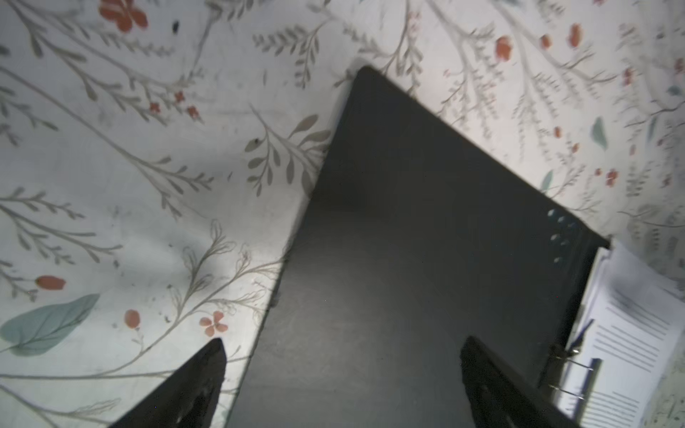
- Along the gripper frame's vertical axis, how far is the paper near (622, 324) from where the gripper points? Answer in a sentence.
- It's 13.5cm down.
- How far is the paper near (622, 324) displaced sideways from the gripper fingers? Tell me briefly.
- Roughly 31.3cm to the right for the paper.
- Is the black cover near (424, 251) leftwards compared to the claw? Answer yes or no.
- no
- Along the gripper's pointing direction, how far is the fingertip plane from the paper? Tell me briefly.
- Something like 12.1cm.
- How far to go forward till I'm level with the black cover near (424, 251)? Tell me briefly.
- The black cover near (424, 251): 6.7cm.
